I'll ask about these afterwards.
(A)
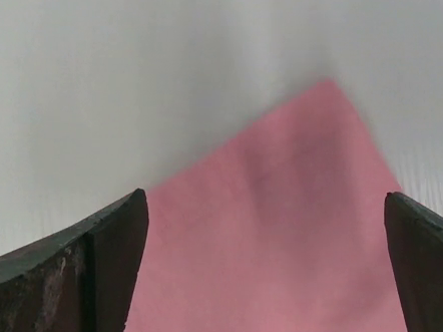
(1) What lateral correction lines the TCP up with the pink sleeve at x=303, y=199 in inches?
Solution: right 0.6 inches
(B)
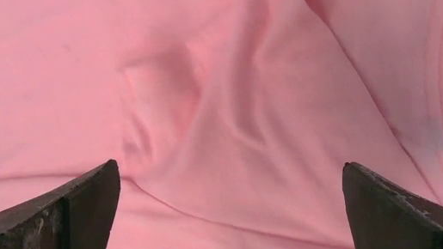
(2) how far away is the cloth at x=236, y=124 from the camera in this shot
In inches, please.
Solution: about 8.7 inches
